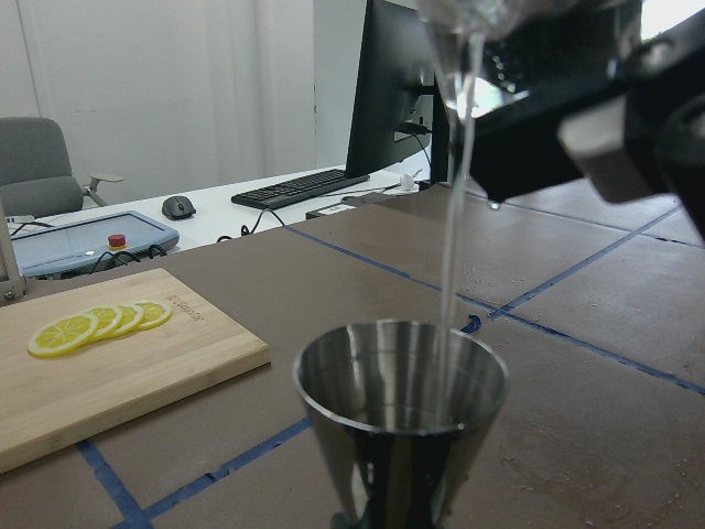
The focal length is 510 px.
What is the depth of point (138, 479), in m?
0.332
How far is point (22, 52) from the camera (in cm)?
208.3
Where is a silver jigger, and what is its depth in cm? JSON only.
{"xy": [400, 445], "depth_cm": 15.2}
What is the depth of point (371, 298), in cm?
58.7
